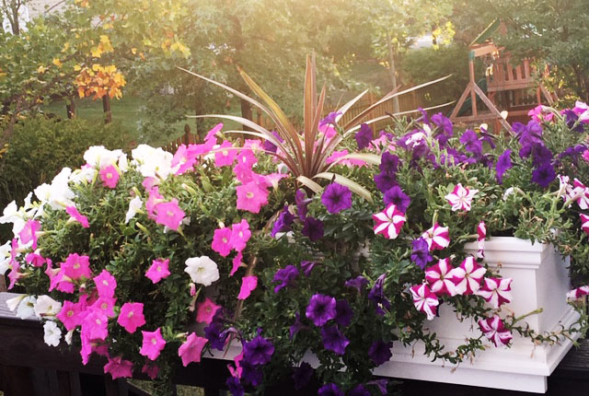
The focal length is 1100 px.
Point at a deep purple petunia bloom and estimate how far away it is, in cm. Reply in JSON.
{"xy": [379, 296], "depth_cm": 181.4}
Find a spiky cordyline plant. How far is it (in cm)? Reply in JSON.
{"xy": [309, 140], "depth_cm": 212.7}
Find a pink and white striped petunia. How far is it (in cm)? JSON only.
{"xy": [467, 276], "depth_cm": 177.3}
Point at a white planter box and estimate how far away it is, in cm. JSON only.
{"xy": [494, 361], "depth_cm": 185.4}
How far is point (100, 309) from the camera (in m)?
2.017
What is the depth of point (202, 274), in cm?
197.4
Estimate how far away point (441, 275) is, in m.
1.778
